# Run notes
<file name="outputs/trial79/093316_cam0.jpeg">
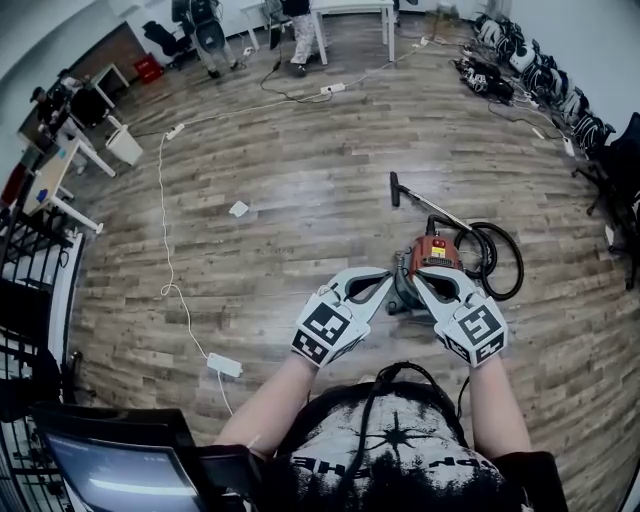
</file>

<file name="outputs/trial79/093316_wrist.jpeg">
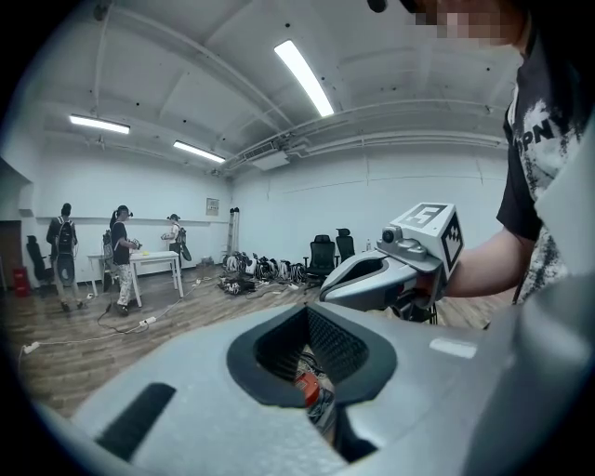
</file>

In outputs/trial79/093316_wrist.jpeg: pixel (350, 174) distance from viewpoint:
284 cm
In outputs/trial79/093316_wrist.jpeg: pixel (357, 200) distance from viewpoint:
278 cm
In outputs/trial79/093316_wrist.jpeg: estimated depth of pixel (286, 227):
360 cm
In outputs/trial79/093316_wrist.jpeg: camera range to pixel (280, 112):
215 cm
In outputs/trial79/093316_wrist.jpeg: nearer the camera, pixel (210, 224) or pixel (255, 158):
pixel (255, 158)
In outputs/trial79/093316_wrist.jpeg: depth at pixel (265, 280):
311 cm
